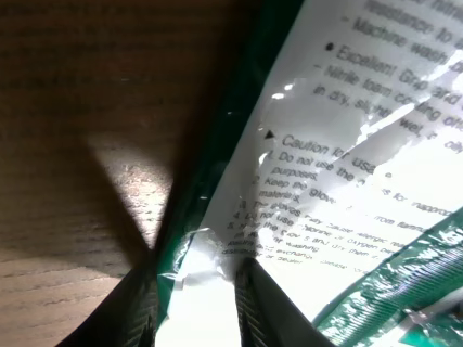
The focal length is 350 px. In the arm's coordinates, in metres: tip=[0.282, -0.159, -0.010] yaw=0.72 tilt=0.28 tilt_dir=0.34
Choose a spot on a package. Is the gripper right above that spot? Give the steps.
Package: at (362, 188)
Where the gripper would land: (190, 276)
Offset right in the image: about 0.039 m
Offset up in the image: about 0.029 m
Image right, in the arm's axes = (cos(yaw), sin(yaw)) = (cos(0.72), sin(0.72)) = (0.752, 0.659)
Image up, in the arm's axes = (-sin(yaw), cos(yaw)) = (-0.659, 0.752)
Move = offset right * image right + offset up * image up = 0.039 * (0.752, 0.659) + 0.029 * (-0.659, 0.752) = (0.010, 0.048) m
Goal = tip + move = (0.282, -0.159) + (0.010, 0.048) = (0.292, -0.111) m
Distance to move = sqrt(0.010^2 + 0.048^2) = 0.049 m
Lined up (within 0.02 m)? 0.049 >= 0.02, so no
